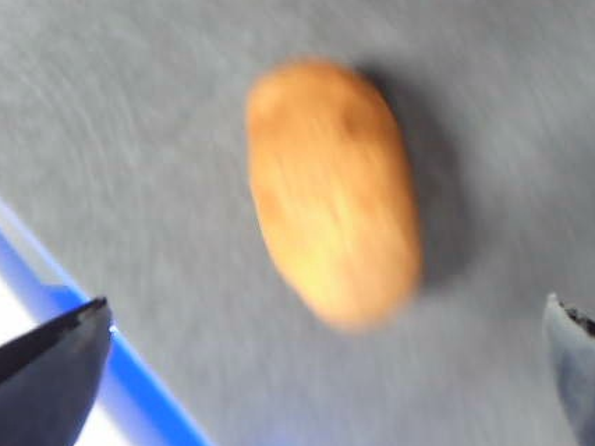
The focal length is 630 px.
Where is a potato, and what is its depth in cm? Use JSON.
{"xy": [333, 190], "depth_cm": 20.5}
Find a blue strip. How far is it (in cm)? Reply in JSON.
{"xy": [144, 395], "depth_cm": 27.3}
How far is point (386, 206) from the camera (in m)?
0.204
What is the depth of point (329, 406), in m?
0.254
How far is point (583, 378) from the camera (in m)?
0.117
